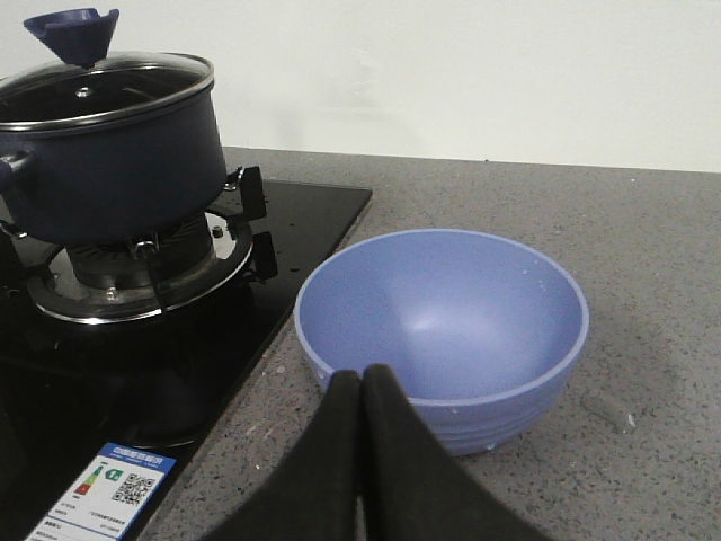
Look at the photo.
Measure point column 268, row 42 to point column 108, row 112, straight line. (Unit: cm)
35.0 centimeters.

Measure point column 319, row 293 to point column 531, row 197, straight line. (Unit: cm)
30.6 centimeters.

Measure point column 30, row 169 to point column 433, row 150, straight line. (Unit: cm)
42.5 centimeters.

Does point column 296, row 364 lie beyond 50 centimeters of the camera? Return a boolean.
False

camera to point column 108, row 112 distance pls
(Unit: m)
0.337 meters.

